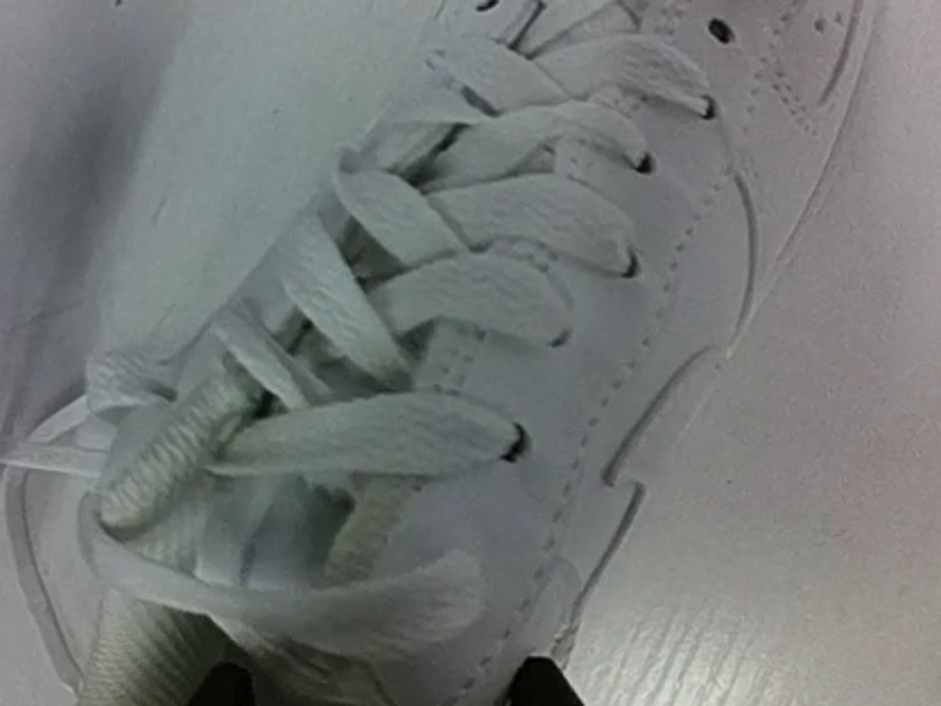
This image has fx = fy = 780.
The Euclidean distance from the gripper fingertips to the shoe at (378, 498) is 0.035 metres.
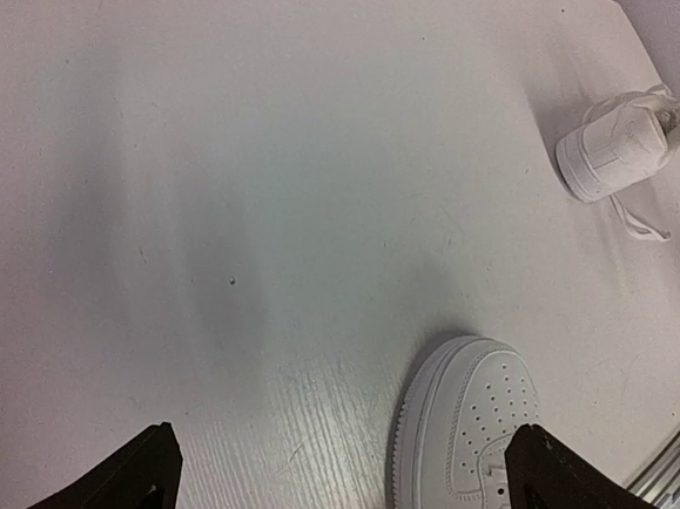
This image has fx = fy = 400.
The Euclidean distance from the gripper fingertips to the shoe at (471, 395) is 0.164 metres.
